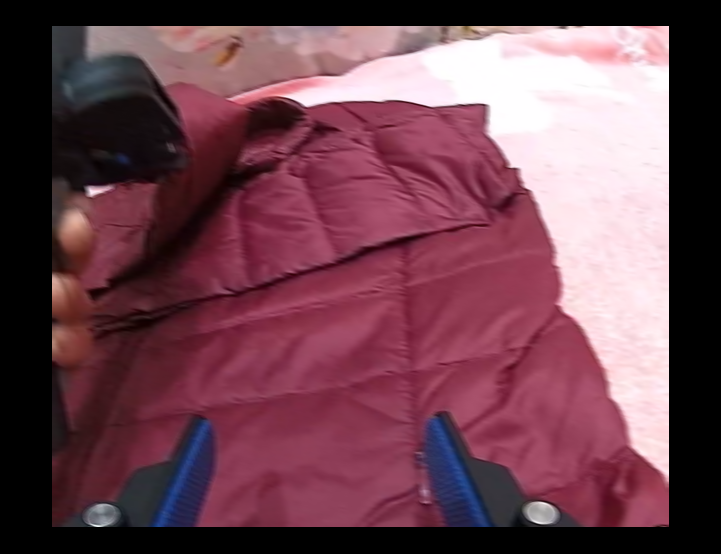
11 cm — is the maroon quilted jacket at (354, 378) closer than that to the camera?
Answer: Nope.
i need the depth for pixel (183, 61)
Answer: 55.1 cm.
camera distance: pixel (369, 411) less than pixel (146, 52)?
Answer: Yep.
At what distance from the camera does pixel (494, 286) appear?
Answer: 18.9 cm.
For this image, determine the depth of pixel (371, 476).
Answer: 13.5 cm.
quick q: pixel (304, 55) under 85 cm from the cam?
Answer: Yep.
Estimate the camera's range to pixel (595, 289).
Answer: 19.8 cm.
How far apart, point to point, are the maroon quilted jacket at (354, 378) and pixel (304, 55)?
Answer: 54.1 cm.
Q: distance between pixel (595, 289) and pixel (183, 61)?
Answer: 58.6 cm.
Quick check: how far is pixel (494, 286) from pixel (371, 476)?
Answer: 9.6 cm.
